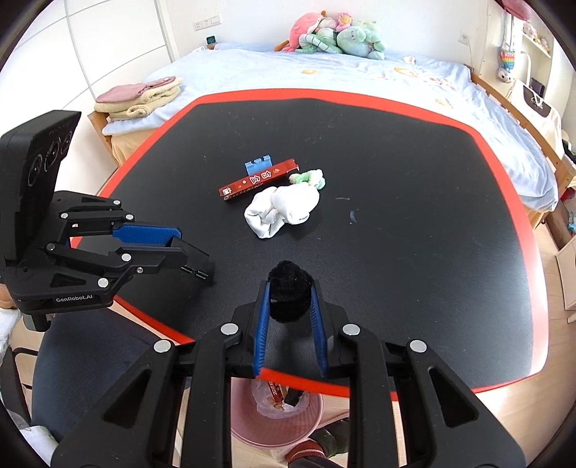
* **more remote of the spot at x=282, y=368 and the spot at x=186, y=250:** the spot at x=186, y=250
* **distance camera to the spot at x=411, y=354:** 2.4 inches
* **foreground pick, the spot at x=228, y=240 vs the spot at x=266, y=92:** the spot at x=228, y=240
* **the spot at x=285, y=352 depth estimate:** 6.1 inches
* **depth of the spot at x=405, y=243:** 7.7 inches
